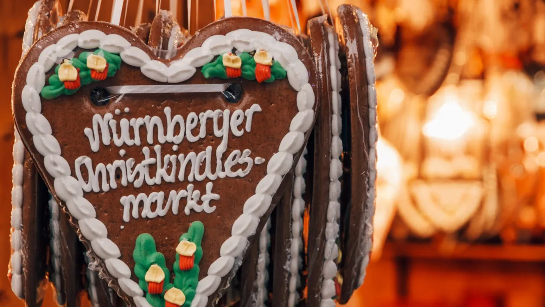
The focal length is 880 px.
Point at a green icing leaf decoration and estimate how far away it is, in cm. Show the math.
Location: (245, 69)
Endpoints: (202, 68), (285, 71)
Apparent span = √((285 - 202)² + (71 - 68)²) = 83 px
Actual span ≈ 4.2 cm
Depth = focal length · actual span / apparent span = 880 · 4.2 / 83 = 44.5 cm
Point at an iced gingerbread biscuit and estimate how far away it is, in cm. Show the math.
Location: (356, 145)
Endpoints: (345, 302), (358, 9)
Apparent span = √((358 - 345)² + (302 - 9)²) = 293 px
Actual span ≈ 15.6 cm
Depth = focal length · actual span / apparent span = 880 · 15.6 / 293 = 46.9 cm
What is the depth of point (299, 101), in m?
0.45
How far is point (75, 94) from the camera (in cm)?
43.8
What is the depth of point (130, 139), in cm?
44.3
